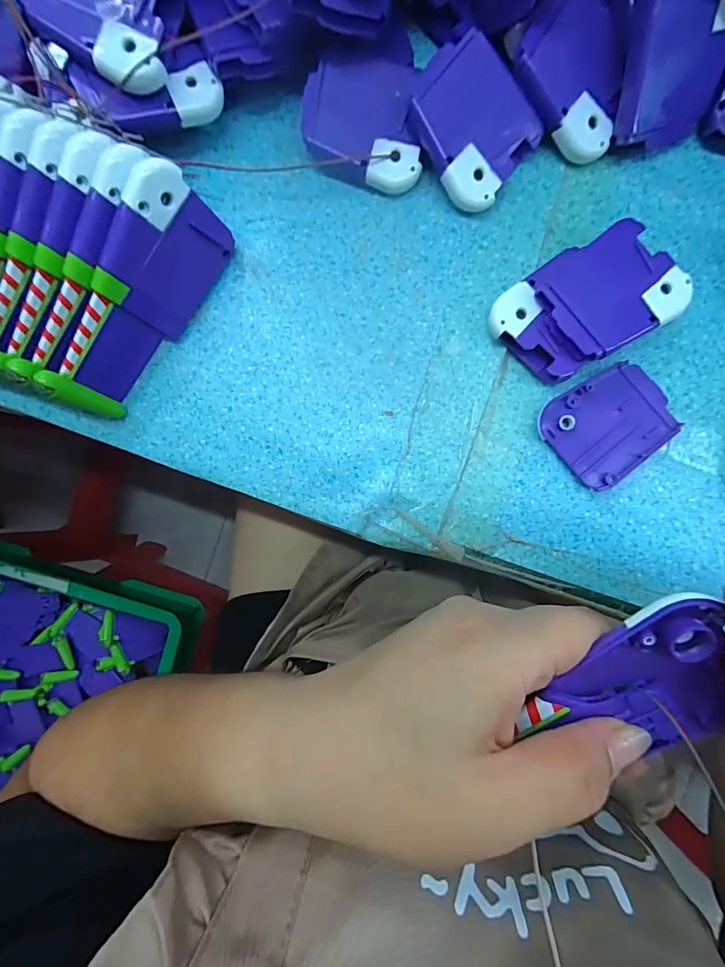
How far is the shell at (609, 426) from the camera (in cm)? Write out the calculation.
Edges: (562, 462), (654, 383)
Physical size ≈ 6.3 cm
Apparent size = √((654 - 562)² + (462 - 383)²) = 121 px
Focal length ≈ 410 px
Depth = focal length · physical size / apparent size = 410 · 6.3 / 121 = 21.3 cm
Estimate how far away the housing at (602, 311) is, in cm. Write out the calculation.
Edges: (507, 349), (671, 258)
Physical size ≈ 9.2 cm
Apparent size = √((671 - 507)² + (349 - 258)²) = 188 px
Depth = focal length · physical size / apparent size = 410 · 9.2 / 188 = 20.1 cm
